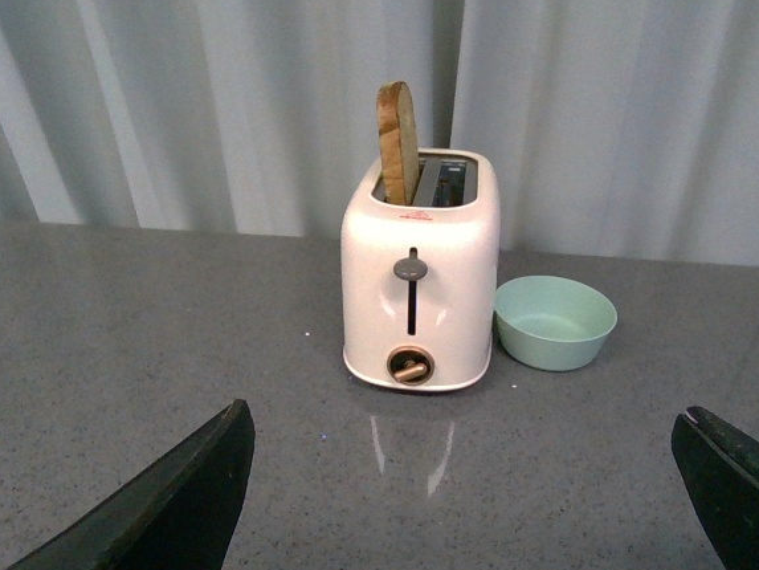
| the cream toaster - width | 0.120 metres |
